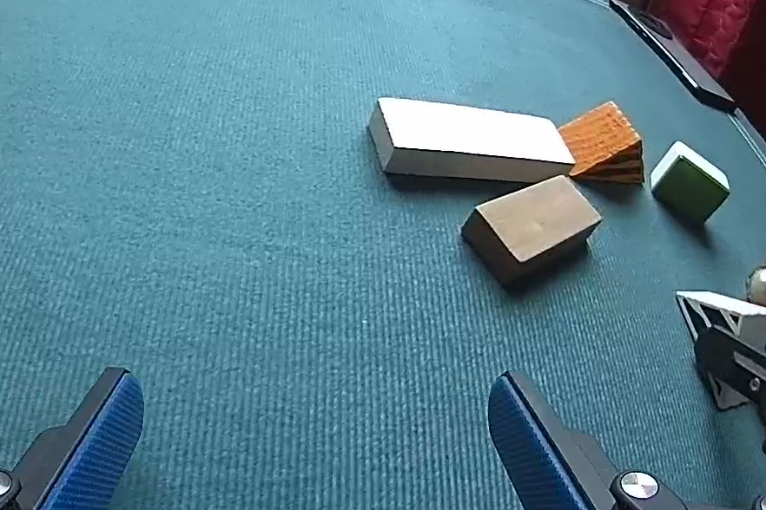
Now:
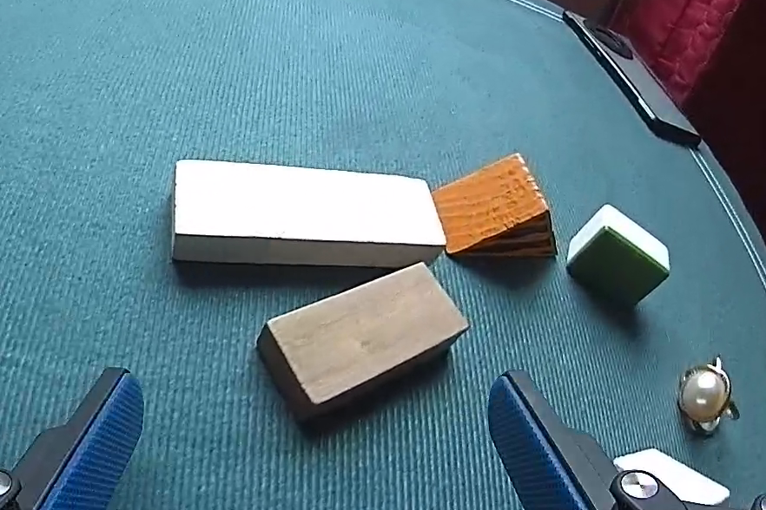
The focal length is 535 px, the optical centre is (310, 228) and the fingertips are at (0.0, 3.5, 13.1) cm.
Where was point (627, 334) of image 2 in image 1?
[701, 243]
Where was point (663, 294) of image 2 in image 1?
[724, 216]
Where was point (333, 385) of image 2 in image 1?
[527, 251]
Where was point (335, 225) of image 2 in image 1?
[501, 145]
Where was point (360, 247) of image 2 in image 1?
[517, 162]
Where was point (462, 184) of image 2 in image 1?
[574, 124]
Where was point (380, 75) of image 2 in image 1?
[490, 48]
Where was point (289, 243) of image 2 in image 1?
[470, 157]
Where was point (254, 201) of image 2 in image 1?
[442, 126]
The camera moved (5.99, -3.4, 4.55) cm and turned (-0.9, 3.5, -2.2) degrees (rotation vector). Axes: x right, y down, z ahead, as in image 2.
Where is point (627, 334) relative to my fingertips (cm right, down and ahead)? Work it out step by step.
Match in image 1: (701, 243)
Lens distortion: too large to triangulate
Depth by eye: about 20.2 cm
Right of the camera: about 13.9 cm
Down from the camera: about 4.7 cm
From the fingertips = (right, down, depth) - fingertips = (13.9, 4.7, 20.2) - (0.0, 3.5, 13.1) = (13.9, 1.2, 7.1) cm
Between the fingers? no
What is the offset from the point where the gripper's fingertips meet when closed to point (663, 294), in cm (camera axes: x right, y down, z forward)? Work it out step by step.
Match in image 1: (724, 216)
Lens distortion: too large to triangulate
Depth by eye: about 22.8 cm
Right of the camera: about 18.0 cm
Down from the camera: about 3.4 cm
From the fingertips = (right, down, depth) - fingertips = (18.0, 3.4, 22.8) - (0.0, 3.5, 13.1) = (18.0, -0.1, 9.7) cm
Between the fingers? no
